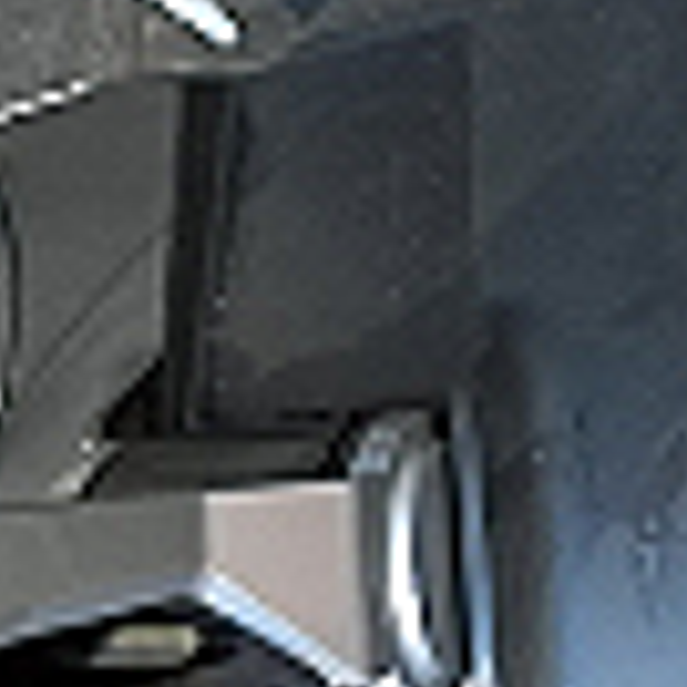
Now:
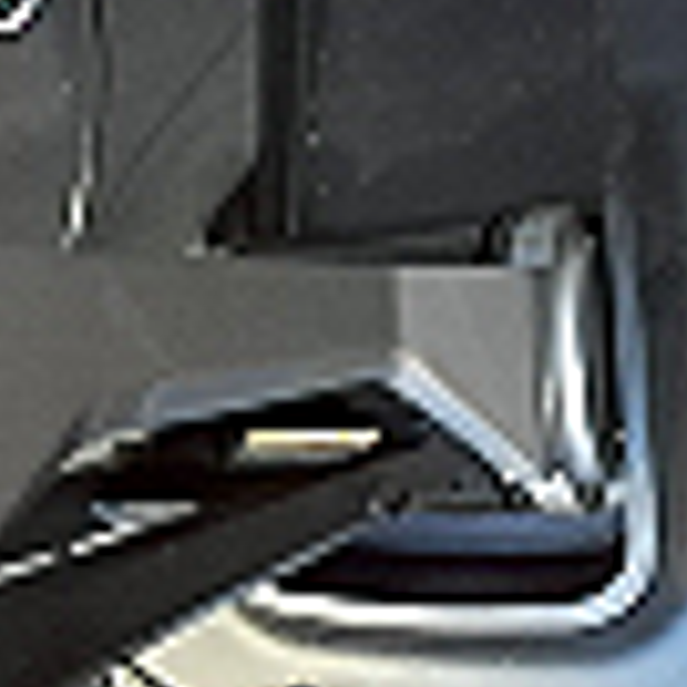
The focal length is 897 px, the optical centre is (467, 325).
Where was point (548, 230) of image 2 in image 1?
[398, 435]
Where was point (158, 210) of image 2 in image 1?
[70, 397]
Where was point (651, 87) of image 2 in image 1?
[508, 299]
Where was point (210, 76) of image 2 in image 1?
[123, 277]
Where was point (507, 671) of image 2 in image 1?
out of view
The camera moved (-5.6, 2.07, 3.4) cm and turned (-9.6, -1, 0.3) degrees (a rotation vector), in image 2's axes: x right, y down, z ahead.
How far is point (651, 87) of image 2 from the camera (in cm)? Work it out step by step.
Same point in image 1: (508, 299)
Lens distortion: small
With the camera's turn undone = (508, 299) rotated by (9.6, 1, -0.3) degrees = (524, 146)
Shift in x = 524 - 651 = -127 px
Pixels from centre = 524 - 467 = 57 px
Depth = (focal length × move right - pixels from centre × move ahead) / shift = (897 × (-5.6) - 57 × 3.4) / (-127) = (-5023.2 - 193.8) / (-127) = -5217 / (-127) = 41.1 cm
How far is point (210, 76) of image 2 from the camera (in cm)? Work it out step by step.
Same point in image 1: (123, 277)
Lens distortion: small
With the camera's turn undone = (123, 277) rotated by (9.6, 1, -0.3) degrees = (132, 126)
Shift in x = 132 - 210 = -78 px
Pixels from centre = 132 - 467 = -335 px
Depth = (focal length × move right - pixels from centre × move ahead) / shift = (897 × (-5.6) - (-335) × 3.4) / (-78) = (-5023.2 - (-1139)) / (-78) = -3884.2 / (-78) = 49.8 cm
